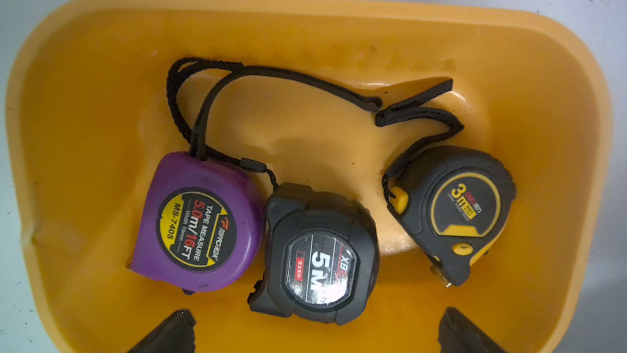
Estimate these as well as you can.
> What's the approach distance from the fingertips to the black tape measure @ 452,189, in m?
0.058m
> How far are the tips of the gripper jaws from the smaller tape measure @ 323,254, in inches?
1.7in
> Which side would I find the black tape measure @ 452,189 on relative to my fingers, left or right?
Right
